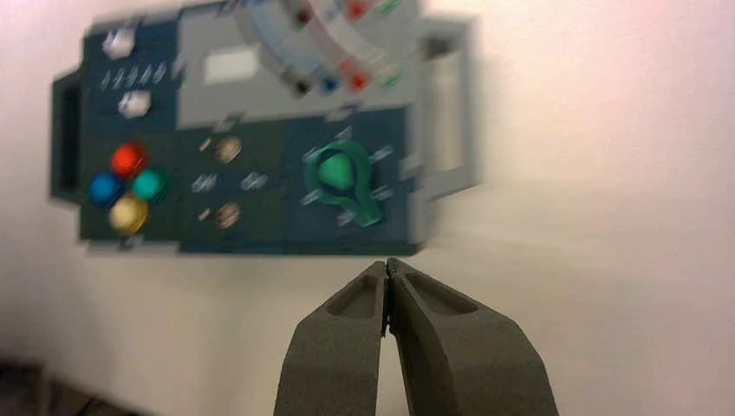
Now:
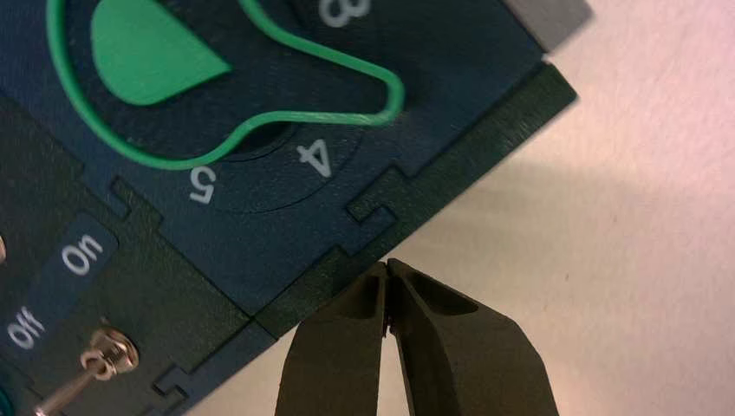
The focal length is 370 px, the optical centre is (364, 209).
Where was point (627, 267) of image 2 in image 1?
[486, 153]
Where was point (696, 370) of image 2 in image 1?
[539, 209]
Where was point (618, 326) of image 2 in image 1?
[491, 189]
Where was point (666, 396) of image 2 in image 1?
[530, 231]
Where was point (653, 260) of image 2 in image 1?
[498, 147]
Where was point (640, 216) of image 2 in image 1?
[484, 125]
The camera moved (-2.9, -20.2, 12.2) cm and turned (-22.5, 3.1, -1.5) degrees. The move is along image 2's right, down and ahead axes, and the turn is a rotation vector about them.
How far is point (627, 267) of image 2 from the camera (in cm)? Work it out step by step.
In image 1: (486, 153)
Lens distortion: small
Without the rotation = (486, 153) rotated by (22.5, -3.1, 1.5) degrees = (484, -8)
Parallax in y = -8 - 267 = -275 px
Pixels from centre = -8 - 209 = -217 px
Depth = (focal length * move down - pixels from centre * move ahead) / parallax = (370 * (-20.2) - (-217) * 12.2) / (-275) = (-7474 - (-2647.4)) / (-275) = -4826.6 / (-275) = 17.6 cm
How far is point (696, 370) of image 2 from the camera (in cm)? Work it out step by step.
In image 1: (539, 209)
Lens distortion: small
Without the rotation = (539, 209) rotated by (22.5, -3.1, 1.5) degrees = (529, 63)
Parallax in y = 63 - 370 = -307 px
Pixels from centre = 63 - 209 = -146 px
Depth = (focal length * move down - pixels from centre * move ahead) / parallax = (370 * (-20.2) - (-146) * 12.2) / (-307) = (-7474 - (-1781.2)) / (-307) = -5692.8 / (-307) = 18.5 cm
